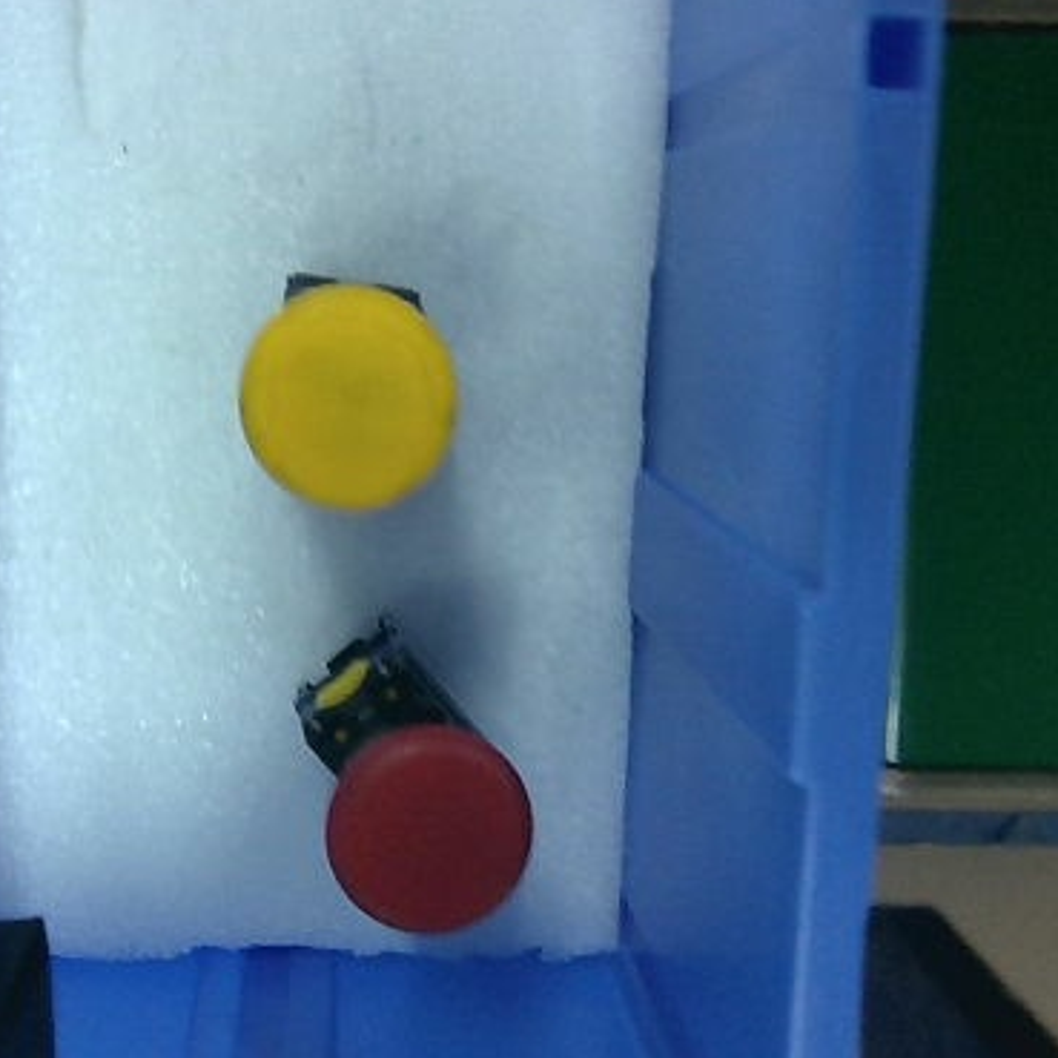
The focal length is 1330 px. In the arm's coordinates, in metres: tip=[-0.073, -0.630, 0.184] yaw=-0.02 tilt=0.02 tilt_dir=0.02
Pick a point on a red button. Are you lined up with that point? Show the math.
Red button: at (428, 832)
Where the gripper would land: (405, 738)
Error right in the picture ≈ 0.003 m
Error up in the picture ≈ -0.016 m
Picture right, in the arm's axes = (cos(yaw), sin(yaw)) = (cos(-0.02), sin(-0.02)) = (1.000, -0.020)
Picture up, in the arm's axes = (-sin(yaw), cos(yaw)) = (0.020, 1.000)
Move = error right × picture right + error up × picture up = 0.003 × (1.000, -0.020) + (-0.016) × (0.020, 1.000) = (0.003, -0.016) m
Target = tip + move = (-0.073, -0.630) + (0.003, -0.016) = (-0.070, -0.646) m
Length of the move = √(0.003² + (-0.016)²) = 0.016 m
Lined up (within 0.02 m)? 0.016 < 0.02, so yes
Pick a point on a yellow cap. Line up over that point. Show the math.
Yellow cap: at (351, 379)
Where the gripper would land: (405, 738)
Error right in the picture ≈ -0.009 m
Error up in the picture ≈ 0.066 m
Picture right, in the arm's axes = (cos(yaw), sin(yaw)) = (cos(-0.02), sin(-0.02)) = (1.000, -0.020)
Picture up, in the arm's axes = (-sin(yaw), cos(yaw)) = (0.020, 1.000)
Move = error right × picture right + error up × picture up = -0.009 × (1.000, -0.020) + 0.066 × (0.020, 1.000) = (-0.008, 0.066) m
Target = tip + move = (-0.073, -0.630) + (-0.008, 0.066) = (-0.081, -0.564) m
Length of the move = √((-0.008)² + 0.066²) = 0.066 m
Lined up already (within 0.02 m)? 0.066 ≥ 0.02, so no
